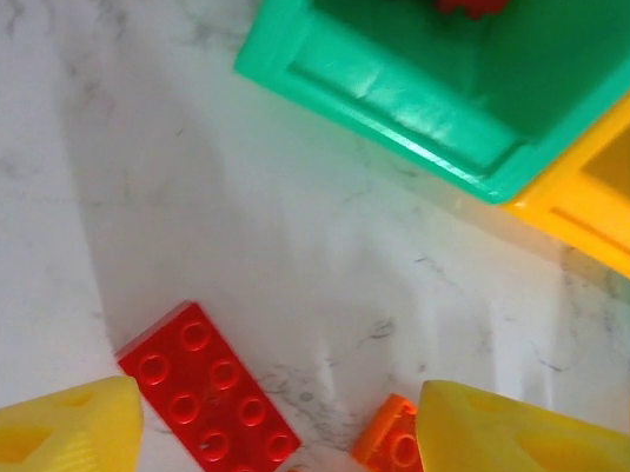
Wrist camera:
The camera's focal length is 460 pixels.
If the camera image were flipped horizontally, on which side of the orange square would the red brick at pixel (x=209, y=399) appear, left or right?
right
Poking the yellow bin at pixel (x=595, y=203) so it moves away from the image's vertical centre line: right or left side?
left
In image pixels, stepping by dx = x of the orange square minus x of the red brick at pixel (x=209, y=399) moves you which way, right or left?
right
